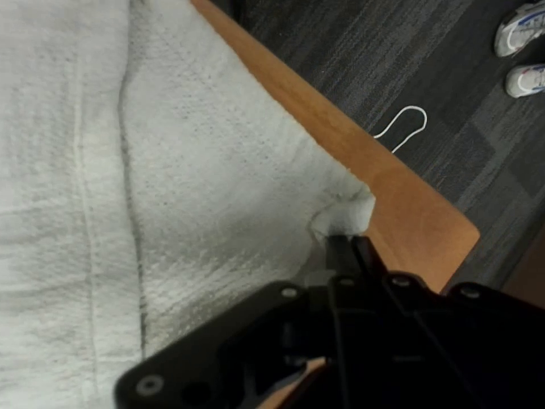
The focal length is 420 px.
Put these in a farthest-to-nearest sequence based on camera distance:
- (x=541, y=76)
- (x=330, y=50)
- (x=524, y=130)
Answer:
1. (x=524, y=130)
2. (x=541, y=76)
3. (x=330, y=50)

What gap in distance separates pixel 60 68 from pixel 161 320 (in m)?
0.10

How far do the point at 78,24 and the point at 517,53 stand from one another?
168.3 centimetres

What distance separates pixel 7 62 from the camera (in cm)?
13.3

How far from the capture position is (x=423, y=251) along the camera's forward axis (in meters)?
0.22

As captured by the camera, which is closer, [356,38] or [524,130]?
[356,38]

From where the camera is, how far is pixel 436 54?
1.35m

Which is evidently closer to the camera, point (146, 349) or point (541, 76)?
point (146, 349)

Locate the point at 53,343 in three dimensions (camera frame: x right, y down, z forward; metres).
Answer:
(-0.080, 0.050, 0.151)

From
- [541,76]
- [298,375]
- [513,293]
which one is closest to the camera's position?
[298,375]

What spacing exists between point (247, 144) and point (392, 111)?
129.2 cm

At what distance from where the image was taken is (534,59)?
1.51 metres

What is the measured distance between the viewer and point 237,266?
0.17m

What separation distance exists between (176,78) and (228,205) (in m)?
0.05

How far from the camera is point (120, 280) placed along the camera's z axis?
0.15 metres

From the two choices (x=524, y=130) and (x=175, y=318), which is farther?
(x=524, y=130)

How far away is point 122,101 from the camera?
0.15 metres

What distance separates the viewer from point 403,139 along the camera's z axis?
140.6 centimetres

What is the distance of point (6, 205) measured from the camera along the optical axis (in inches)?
5.60

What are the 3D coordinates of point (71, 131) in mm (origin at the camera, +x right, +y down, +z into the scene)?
(-69, -25, 144)

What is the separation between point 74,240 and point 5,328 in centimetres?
3.7

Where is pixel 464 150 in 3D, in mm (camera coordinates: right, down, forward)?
(704, -199, 1525)

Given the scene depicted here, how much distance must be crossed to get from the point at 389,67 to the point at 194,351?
1346mm
